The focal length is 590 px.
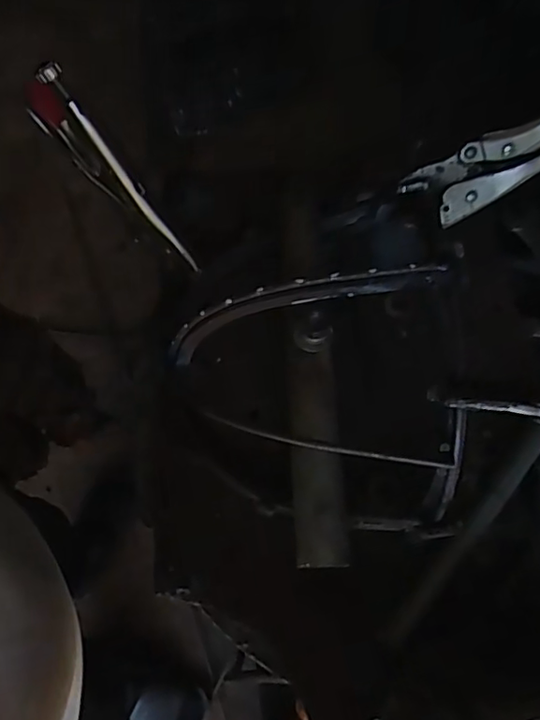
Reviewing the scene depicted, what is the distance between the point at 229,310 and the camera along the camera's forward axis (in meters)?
0.365

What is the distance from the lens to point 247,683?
3.484 feet

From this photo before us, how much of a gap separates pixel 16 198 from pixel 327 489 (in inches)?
61.68

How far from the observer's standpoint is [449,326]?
467mm

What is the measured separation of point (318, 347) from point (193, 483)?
0.127m

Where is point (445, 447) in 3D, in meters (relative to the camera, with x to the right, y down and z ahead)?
(0.098, 0.049, 0.333)

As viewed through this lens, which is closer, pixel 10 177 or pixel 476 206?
pixel 476 206

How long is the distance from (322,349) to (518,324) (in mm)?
186

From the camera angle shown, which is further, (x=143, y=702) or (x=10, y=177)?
(x=10, y=177)

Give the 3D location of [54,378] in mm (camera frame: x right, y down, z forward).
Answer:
(-134, 12, 364)

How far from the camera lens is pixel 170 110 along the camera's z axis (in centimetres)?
170.7

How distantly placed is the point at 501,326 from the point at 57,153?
4.722ft

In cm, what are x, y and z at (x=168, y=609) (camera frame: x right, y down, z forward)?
(-18.0, 44.3, 105.9)

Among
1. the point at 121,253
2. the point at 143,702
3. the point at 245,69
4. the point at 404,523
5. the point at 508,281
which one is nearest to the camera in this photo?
the point at 404,523

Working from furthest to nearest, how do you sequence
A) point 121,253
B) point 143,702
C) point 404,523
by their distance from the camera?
point 121,253
point 143,702
point 404,523

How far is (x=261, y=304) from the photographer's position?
1.176ft

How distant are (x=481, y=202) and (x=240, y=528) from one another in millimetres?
274

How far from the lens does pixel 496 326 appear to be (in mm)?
476

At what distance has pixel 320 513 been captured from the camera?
1.181 ft

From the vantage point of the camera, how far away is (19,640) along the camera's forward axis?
260mm

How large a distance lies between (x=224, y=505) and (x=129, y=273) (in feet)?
3.743

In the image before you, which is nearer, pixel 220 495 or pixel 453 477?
pixel 453 477

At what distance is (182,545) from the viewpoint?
406mm
